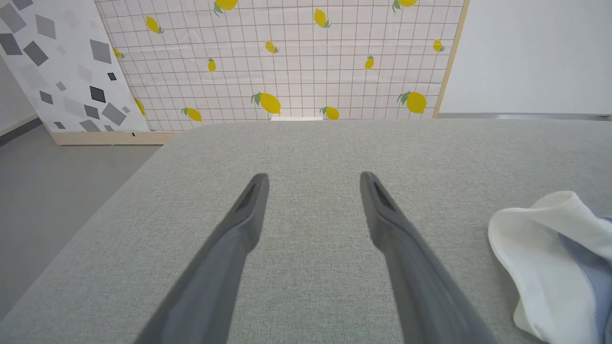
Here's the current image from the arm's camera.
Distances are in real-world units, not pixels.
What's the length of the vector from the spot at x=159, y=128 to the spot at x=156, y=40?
approximately 39.1 cm
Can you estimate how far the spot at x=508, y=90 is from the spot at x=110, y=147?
approximately 194.5 cm
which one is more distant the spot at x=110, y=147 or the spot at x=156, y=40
the spot at x=110, y=147
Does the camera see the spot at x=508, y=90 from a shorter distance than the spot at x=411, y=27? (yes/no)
no
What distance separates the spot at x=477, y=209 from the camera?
approximately 24.7 cm
